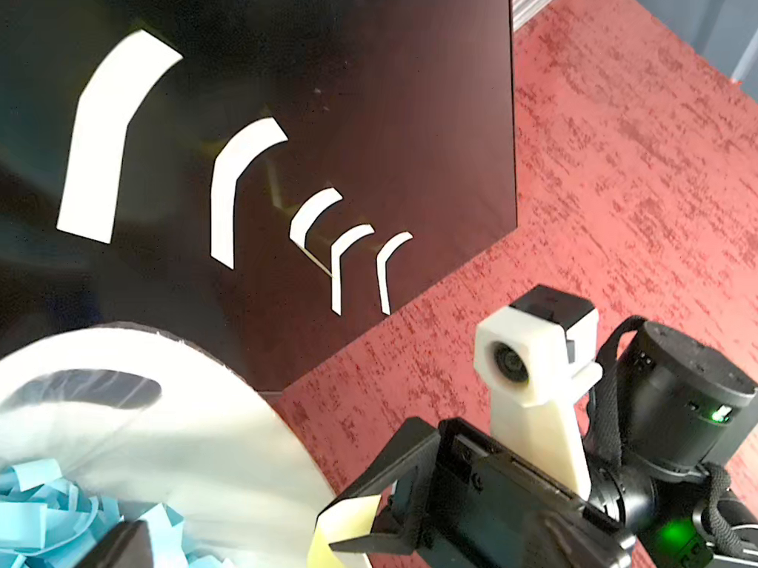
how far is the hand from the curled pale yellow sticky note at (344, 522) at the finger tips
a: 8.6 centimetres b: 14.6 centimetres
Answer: b
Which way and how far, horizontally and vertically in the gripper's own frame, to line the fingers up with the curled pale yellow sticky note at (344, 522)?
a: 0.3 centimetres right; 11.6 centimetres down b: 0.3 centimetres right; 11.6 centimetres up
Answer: a
